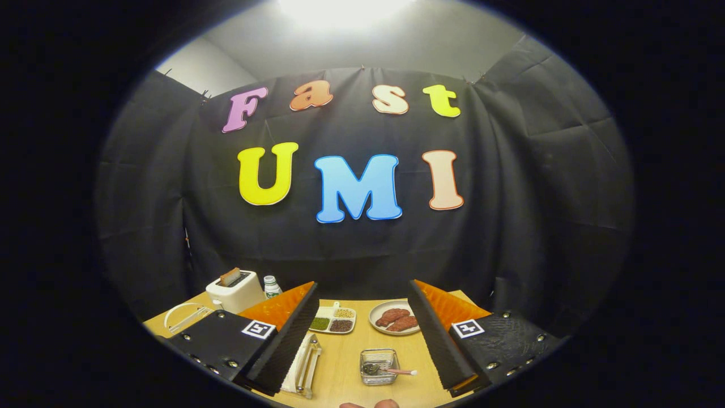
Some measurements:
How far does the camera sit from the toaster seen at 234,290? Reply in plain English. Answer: It's 15.5 inches away.
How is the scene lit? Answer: A bright light overhead at the top of the view lights the scene, while the edges of the image are black.
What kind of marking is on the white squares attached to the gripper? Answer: Black-and-white square marker patterns
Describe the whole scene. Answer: Two black gripper jaws with orange parts reach over a light wooden table holding a toaster, a divided dish, a plate of reddish-brown food and a small clear container. Behind the table hangs a dark curtain with large colourful letters spelling "Fast UMI".
